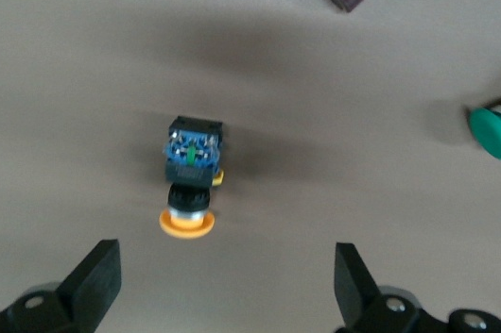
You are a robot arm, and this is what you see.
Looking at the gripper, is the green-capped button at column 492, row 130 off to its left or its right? Right.
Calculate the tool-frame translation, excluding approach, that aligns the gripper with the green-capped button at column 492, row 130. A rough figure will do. 0.17 m right, then 0.04 m up.
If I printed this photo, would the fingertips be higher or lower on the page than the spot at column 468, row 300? Higher.
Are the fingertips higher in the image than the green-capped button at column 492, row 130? No.
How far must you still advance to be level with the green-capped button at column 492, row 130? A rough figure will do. About 0.08 m.
